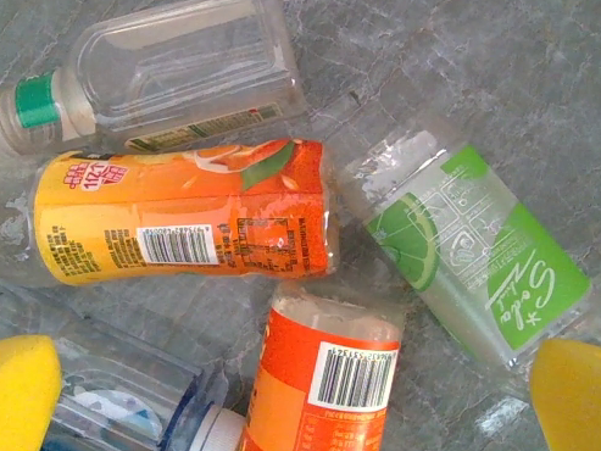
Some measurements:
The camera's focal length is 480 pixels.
In the gripper's forward direction, the gap from the tips to the yellow-orange bottle near (x=76, y=220) measures 103 mm.
Counting only the direction the gripper points, the orange barcode bottle near (x=317, y=412) is ahead of the jaw tips by 54 mm.
Relative to the end effector, the yellow-orange bottle near (x=76, y=220) falls on the left.
